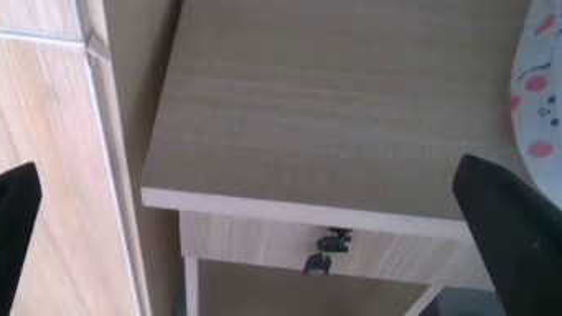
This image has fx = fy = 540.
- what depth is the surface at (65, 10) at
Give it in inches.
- 14.0 inches
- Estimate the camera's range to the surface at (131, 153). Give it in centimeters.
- 50.4 centimeters
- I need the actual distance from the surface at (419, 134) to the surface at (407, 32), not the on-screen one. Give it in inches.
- 5.6 inches
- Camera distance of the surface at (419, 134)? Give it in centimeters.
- 51.6 centimeters
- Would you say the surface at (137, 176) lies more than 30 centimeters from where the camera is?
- Yes
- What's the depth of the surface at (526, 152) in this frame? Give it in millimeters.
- 485 millimeters
